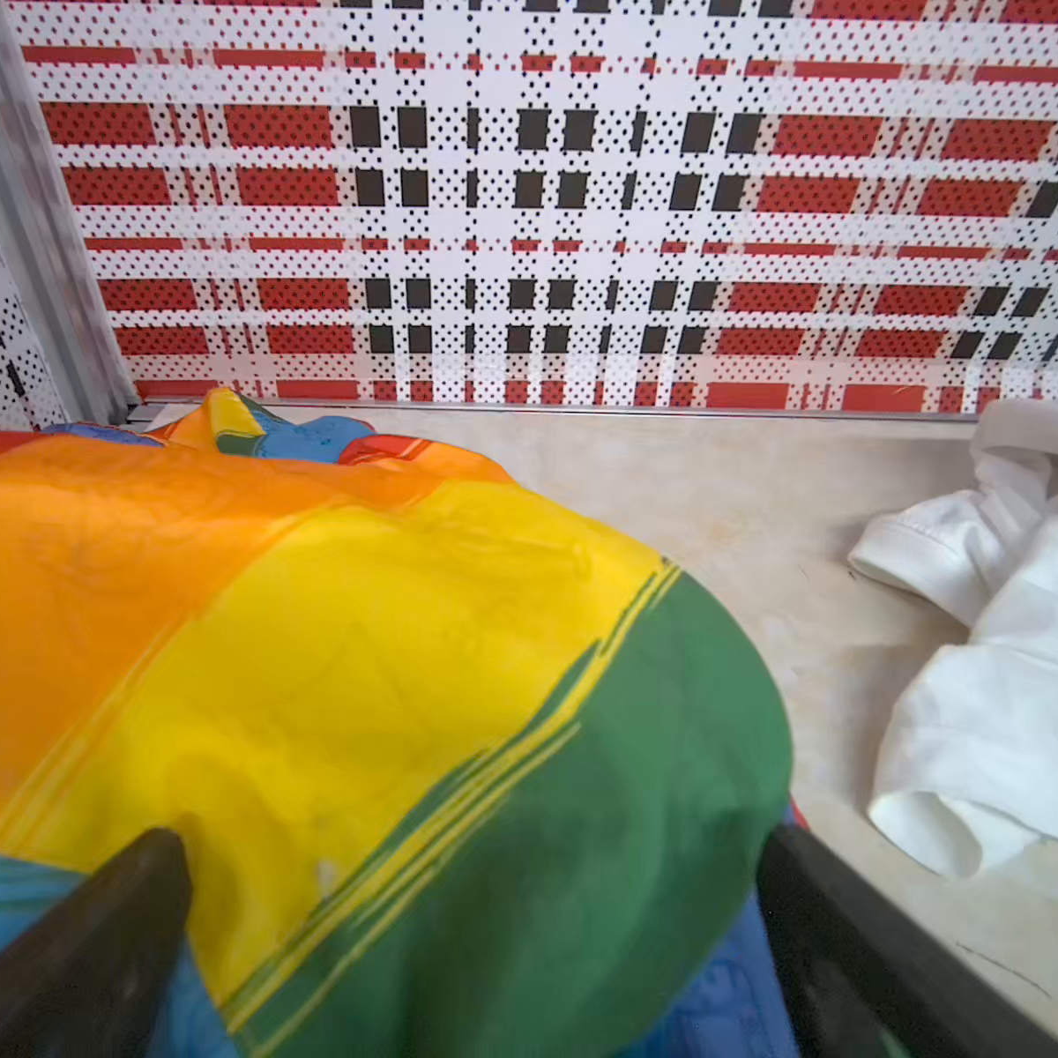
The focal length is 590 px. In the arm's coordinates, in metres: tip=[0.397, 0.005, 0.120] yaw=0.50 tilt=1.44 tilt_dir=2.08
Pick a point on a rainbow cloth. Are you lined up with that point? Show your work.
Rainbow cloth: at (257, 633)
Spot straight below the gripper: below the image
Error right in the image ≈ -0.035 m
Error up in the image ≈ 0.024 m
Image right, in the arm's axes = (cos(yaw), sin(yaw)) = (cos(0.50), sin(0.50)) = (0.878, 0.479)
Image up, in the arm's axes = (-sin(yaw), cos(yaw)) = (-0.479, 0.878)
Move = error right · image right + error up · image up = -0.035 · (0.878, 0.479) + 0.024 · (-0.479, 0.878) = (-0.042, 0.004) m
Goal = tip + move = (0.397, 0.005) + (-0.042, 0.004) = (0.355, 0.009) m
Length of the move = √((-0.042)² + 0.004²) = 0.042 m
Lined up (within 0.02 m)? 0.042 ≥ 0.02, so no
